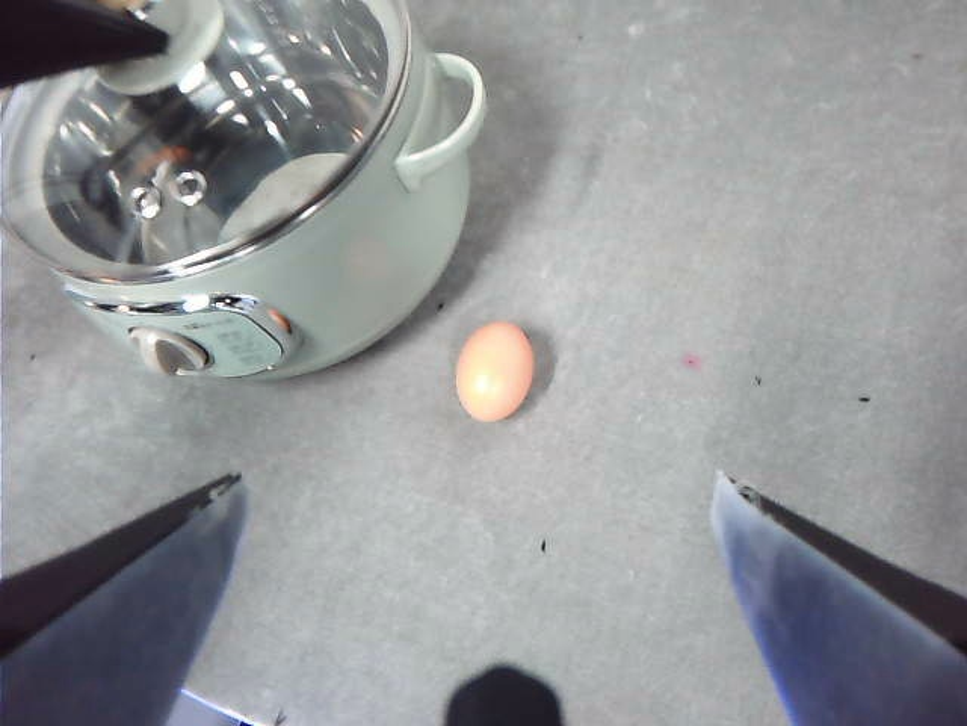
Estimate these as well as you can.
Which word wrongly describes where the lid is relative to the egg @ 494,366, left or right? right
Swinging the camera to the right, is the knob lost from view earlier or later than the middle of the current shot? earlier
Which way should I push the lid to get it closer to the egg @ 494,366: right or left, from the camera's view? right
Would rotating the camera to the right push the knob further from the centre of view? yes
